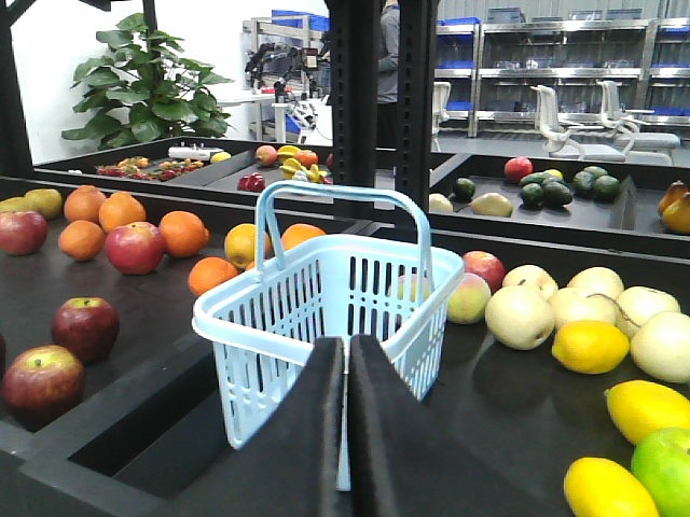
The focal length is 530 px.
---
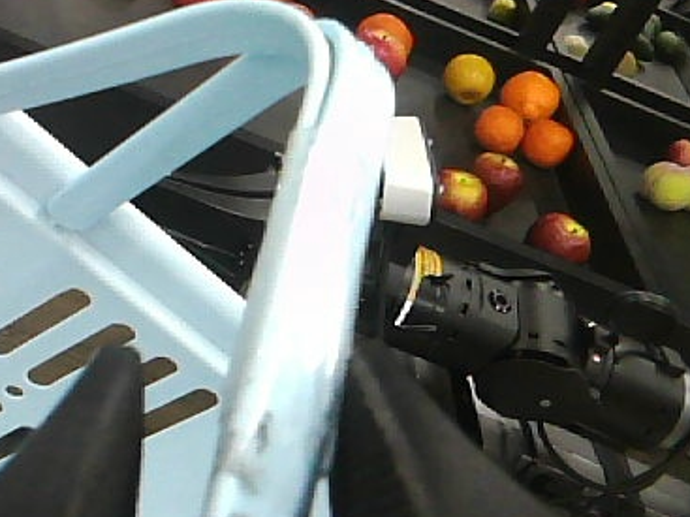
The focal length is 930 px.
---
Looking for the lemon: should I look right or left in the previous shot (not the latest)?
right

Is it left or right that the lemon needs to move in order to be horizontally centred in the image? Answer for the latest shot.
left

